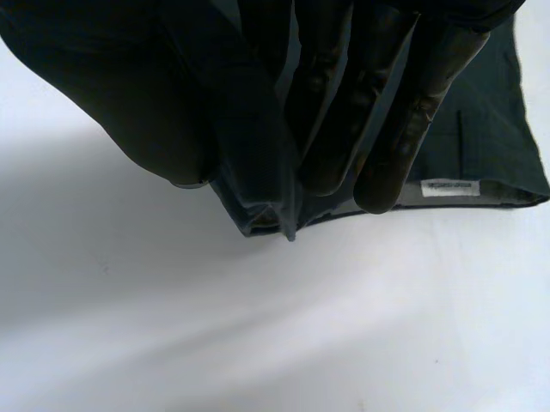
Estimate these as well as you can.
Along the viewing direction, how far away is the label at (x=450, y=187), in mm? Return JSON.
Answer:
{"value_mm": 286}
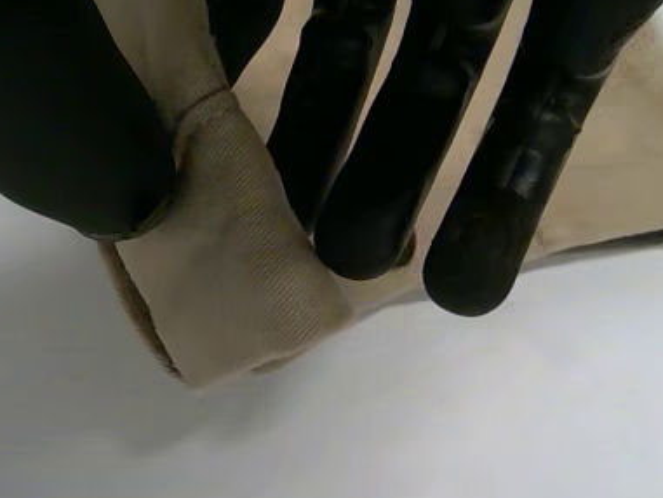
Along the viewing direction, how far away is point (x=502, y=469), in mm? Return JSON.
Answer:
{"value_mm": 248}
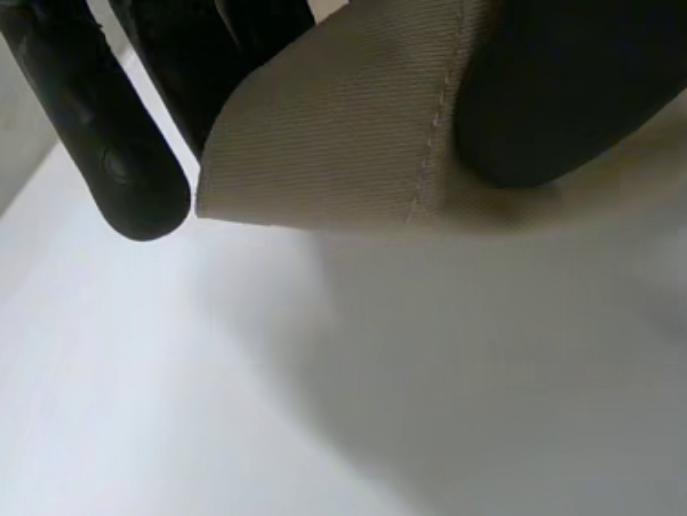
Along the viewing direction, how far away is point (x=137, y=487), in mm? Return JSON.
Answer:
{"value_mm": 212}
